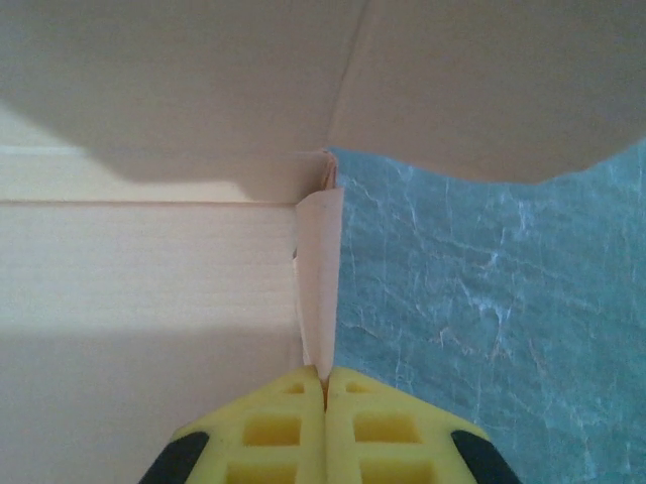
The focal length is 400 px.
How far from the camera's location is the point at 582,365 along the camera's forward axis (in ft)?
0.72

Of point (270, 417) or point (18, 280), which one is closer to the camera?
point (270, 417)

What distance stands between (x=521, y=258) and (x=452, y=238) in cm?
4.7

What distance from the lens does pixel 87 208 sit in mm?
156

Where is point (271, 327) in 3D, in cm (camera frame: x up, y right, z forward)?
(-3.3, -2.1, 14.9)

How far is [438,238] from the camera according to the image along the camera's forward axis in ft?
0.70

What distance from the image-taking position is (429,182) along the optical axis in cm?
22.5

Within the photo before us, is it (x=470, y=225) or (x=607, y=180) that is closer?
(x=470, y=225)

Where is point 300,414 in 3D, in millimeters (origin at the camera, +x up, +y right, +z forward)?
(-31, -5, 70)

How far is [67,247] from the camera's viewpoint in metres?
0.15

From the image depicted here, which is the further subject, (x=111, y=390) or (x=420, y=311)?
(x=420, y=311)

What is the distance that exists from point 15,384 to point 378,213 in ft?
0.55

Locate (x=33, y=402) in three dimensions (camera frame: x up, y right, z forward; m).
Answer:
(-0.059, -0.105, 0.140)

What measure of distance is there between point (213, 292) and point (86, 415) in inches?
2.41

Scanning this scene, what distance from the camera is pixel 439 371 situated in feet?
0.62

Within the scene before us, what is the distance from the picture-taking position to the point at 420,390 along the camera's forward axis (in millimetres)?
183

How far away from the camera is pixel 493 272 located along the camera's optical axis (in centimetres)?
21.9

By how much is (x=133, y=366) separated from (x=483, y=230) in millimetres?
189

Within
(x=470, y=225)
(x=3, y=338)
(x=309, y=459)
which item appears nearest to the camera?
(x=309, y=459)

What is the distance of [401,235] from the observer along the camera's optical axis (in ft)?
0.68

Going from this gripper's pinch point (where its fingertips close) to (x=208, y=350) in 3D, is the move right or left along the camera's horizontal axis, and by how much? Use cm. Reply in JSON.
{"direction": "left", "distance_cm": 4.5}

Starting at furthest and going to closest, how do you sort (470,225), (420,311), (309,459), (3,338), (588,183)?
(588,183) → (470,225) → (420,311) → (3,338) → (309,459)

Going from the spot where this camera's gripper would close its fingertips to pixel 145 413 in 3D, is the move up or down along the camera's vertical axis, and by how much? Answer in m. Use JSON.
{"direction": "down", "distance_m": 0.029}

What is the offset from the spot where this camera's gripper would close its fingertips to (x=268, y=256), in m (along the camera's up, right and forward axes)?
(0.028, -0.024, 0.064)

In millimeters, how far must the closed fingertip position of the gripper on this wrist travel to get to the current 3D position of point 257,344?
60

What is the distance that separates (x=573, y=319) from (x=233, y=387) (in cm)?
19.7

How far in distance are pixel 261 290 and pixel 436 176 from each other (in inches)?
5.06
